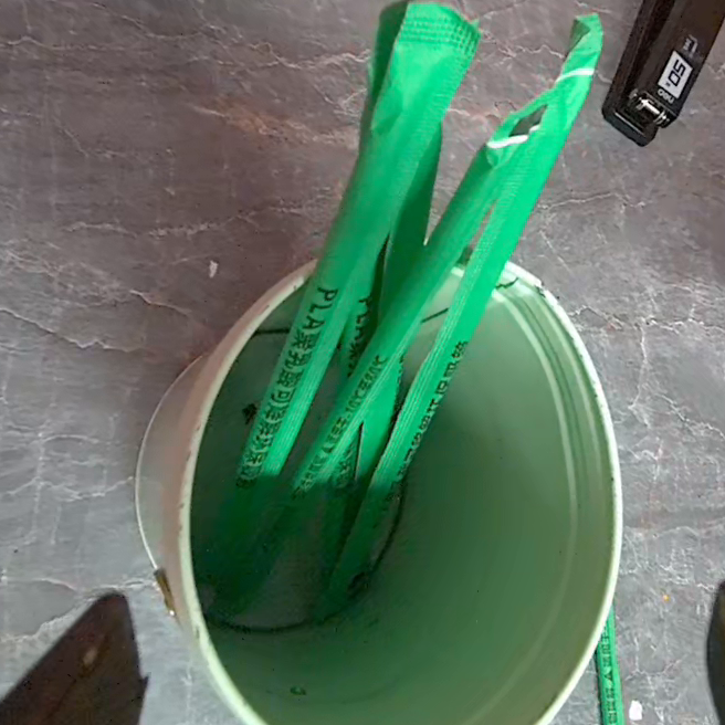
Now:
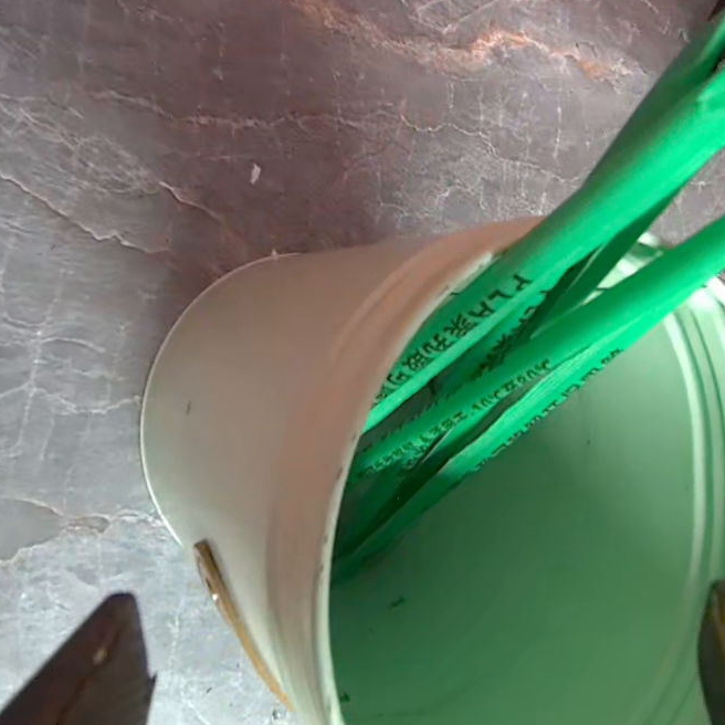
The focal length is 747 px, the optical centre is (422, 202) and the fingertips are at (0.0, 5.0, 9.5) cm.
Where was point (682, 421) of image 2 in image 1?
[549, 402]
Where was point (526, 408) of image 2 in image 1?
[413, 410]
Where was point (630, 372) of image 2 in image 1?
[504, 366]
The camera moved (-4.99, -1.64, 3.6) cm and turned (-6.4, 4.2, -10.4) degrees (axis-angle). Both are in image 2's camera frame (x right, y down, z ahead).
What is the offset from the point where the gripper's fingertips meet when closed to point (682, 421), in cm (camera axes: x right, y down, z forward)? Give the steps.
In image 1: (549, 402)
Lens distortion: small
Without the rotation = (549, 402) rotated by (6.4, -4.2, 10.4) degrees = (462, 328)
Shift in x = 462 - 682 = -220 px
Pixels from centre = 462 - 422 = 40 px
Depth = (focal length * move right - pixels from centre * move ahead) / shift = (747 * (-4.99) - 40 * 3.6) / (-220) = (-3727.53 - 144) / (-220) = -3871.53 / (-220) = 17.6 cm
Right of the camera ≈ 6.1 cm
Down from the camera ≈ 4.8 cm
From the fingertips = (right, down, depth) - fingertips = (6.1, 4.8, 17.6) - (0.0, 5.0, 9.5) = (6.1, -0.2, 8.1) cm
Would the fingertips close on that exact spot? no
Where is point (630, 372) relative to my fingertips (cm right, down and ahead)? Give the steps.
In image 1: (504, 366)
Lens distortion: small
Without the rotation = (504, 366) rotated by (6.4, -4.2, 10.4) degrees = (425, 287)
Shift in x = 425 - 630 = -205 px
Pixels from centre = 425 - 422 = 3 px
Depth = (focal length * move right - pixels from centre * move ahead) / shift = (747 * (-4.99) - 3 * 3.6) / (-205) = (-3727.53 - 10.8) / (-205) = -3738.33 / (-205) = 18.2 cm
Right of the camera ≈ 5.1 cm
Down from the camera ≈ 3.9 cm
From the fingertips = (right, down, depth) - fingertips = (5.1, 3.9, 18.2) - (0.0, 5.0, 9.5) = (5.1, -1.1, 8.7) cm
Would the fingertips close on that exact spot? no
